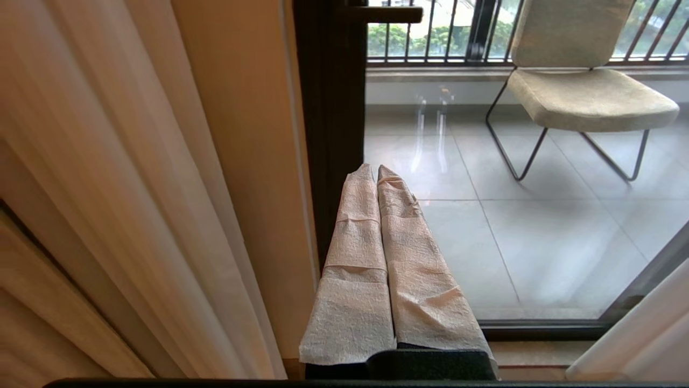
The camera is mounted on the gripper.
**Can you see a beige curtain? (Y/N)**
Y

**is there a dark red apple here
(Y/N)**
N

